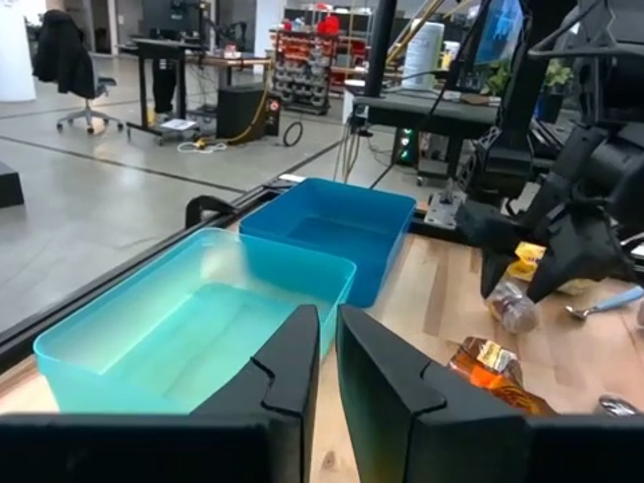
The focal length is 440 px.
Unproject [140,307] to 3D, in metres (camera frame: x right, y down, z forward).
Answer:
(-0.173, 0.063, 0.399)

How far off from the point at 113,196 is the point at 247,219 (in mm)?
2913

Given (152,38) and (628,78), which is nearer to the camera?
(628,78)

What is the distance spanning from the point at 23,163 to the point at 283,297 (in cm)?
395.8

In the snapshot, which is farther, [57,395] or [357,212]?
[357,212]

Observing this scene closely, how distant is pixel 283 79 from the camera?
5.592 meters

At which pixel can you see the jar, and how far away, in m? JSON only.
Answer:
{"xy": [511, 307], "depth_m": 0.501}

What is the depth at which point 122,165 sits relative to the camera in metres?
3.731

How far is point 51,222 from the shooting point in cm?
258.7

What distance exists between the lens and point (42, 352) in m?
0.292

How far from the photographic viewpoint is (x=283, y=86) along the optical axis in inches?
221.76

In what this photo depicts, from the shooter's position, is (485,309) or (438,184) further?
(438,184)

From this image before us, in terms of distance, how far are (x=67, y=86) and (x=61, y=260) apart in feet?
7.545

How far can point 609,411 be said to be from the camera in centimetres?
39.4

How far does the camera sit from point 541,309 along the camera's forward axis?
0.557 meters

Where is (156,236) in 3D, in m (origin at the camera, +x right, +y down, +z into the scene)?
(-1.004, -0.029, 2.559)

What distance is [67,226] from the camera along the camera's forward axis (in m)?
2.557

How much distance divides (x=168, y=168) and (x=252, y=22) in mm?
2333
